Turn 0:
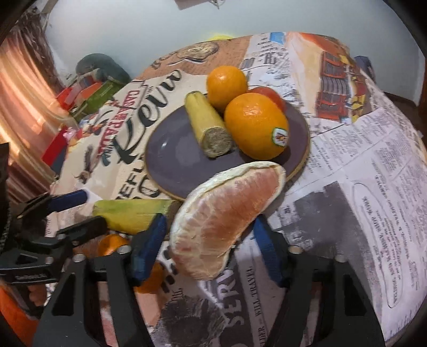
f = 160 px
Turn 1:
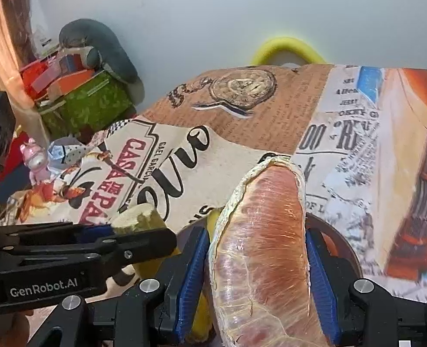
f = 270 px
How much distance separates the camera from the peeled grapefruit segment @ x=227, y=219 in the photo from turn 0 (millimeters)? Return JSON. {"estimate_mm": 103}
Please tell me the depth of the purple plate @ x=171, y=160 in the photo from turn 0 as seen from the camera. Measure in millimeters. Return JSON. {"estimate_mm": 185}
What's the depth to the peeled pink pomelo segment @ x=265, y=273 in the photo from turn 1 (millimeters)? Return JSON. {"estimate_mm": 96}
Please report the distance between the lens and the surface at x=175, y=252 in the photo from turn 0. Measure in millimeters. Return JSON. {"estimate_mm": 101}
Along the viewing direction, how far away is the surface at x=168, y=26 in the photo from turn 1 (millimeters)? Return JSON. {"estimate_mm": 1263}
